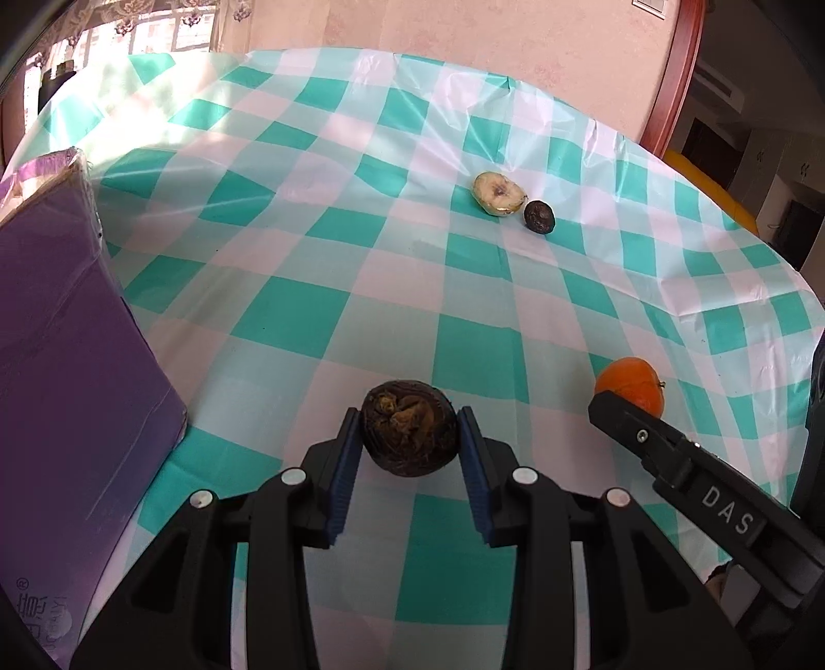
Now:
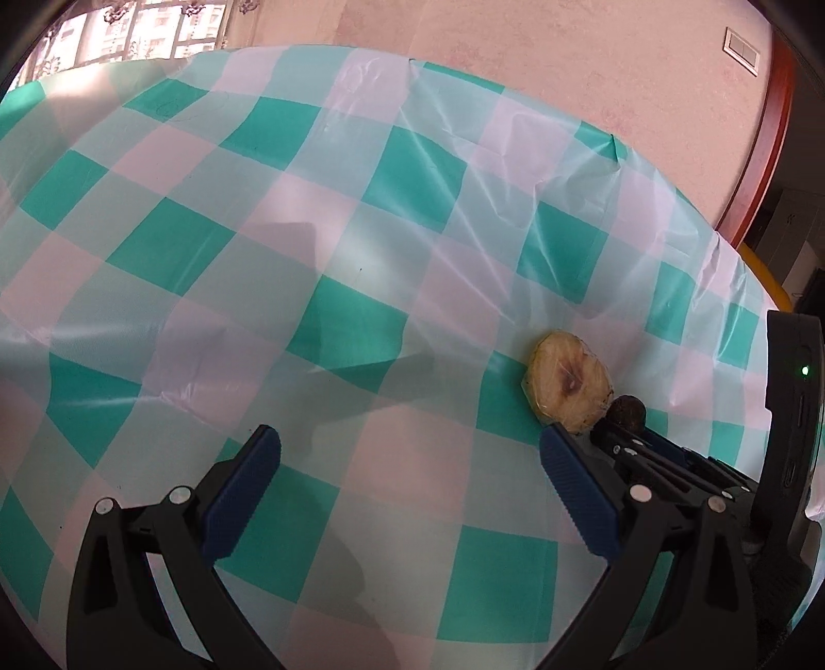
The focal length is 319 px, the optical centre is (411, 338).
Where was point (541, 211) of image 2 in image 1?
[472, 120]
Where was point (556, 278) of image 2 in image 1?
[486, 152]
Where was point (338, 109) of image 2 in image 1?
[358, 82]
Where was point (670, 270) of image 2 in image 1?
[558, 141]
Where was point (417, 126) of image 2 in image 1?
[402, 86]
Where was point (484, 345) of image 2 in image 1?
[450, 183]
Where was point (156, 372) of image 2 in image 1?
[288, 183]
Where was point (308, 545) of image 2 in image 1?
[375, 233]
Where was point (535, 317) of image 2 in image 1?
[476, 170]
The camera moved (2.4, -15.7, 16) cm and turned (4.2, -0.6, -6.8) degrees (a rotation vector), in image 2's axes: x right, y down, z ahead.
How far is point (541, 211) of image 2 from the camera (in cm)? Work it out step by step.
Same point in image 1: (472, 120)
Lens distortion: too large to triangulate
Depth by eye ≈ 19.1 cm
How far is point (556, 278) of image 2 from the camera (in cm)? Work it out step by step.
Same point in image 1: (486, 152)
Lens distortion: too large to triangulate
Depth by eye ≈ 20.5 cm
